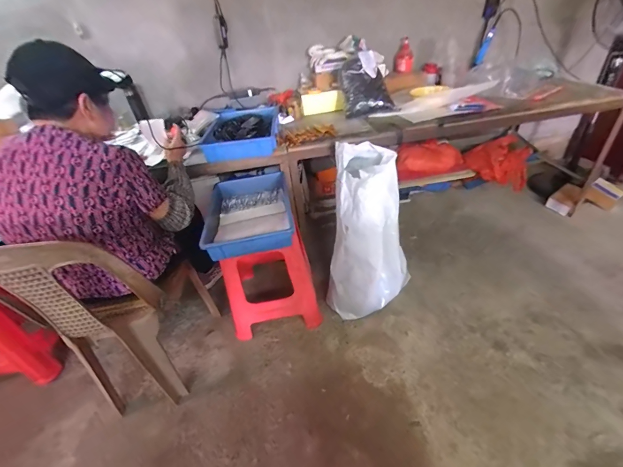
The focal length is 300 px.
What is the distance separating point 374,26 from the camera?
1657 mm

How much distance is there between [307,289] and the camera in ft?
3.97

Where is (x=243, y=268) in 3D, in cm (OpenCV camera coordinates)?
(-37.6, 19.6, 165.2)

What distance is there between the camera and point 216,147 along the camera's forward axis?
1163mm

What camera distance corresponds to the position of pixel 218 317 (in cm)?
140.6

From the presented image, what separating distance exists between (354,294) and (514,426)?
66.6cm

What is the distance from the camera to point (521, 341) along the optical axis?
113.5 centimetres

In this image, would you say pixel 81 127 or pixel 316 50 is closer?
pixel 81 127

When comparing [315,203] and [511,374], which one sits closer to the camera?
[511,374]

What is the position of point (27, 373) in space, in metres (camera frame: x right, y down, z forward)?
(-1.190, 0.588, 1.251)

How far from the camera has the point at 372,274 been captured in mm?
1203

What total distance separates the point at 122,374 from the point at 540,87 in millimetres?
2347

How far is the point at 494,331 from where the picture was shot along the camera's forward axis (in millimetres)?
1178

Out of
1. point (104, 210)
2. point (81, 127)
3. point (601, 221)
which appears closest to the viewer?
point (104, 210)

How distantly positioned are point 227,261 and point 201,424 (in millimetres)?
567

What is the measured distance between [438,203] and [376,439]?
1544 millimetres

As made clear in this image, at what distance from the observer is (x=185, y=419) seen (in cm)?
106.3

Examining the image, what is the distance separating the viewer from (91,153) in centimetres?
79.2

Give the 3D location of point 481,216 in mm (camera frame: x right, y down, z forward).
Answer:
(1040, -102, 1822)

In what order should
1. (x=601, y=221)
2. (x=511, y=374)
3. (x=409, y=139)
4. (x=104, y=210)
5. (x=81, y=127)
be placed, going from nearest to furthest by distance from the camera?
(x=104, y=210), (x=81, y=127), (x=511, y=374), (x=409, y=139), (x=601, y=221)

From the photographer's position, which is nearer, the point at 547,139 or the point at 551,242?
the point at 551,242

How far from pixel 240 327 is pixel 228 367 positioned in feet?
0.53

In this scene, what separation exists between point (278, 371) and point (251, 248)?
52.7cm
